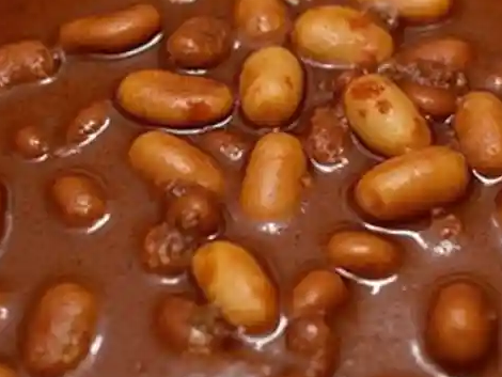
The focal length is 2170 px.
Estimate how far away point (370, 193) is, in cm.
32.3
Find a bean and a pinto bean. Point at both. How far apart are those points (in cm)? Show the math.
Bean: pixel (412, 185), depth ≈ 32.3 cm
Pinto bean: pixel (174, 98), depth ≈ 33.7 cm
Offset across the image ≈ 3.9 cm
Depth offset = 33.7 - 32.3 = 1.4 cm
Distance = √(offset across the image² + depth offset²) = √(3.9² + 1.4²) = 4.1 cm
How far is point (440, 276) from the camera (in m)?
0.323
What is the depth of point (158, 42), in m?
0.353
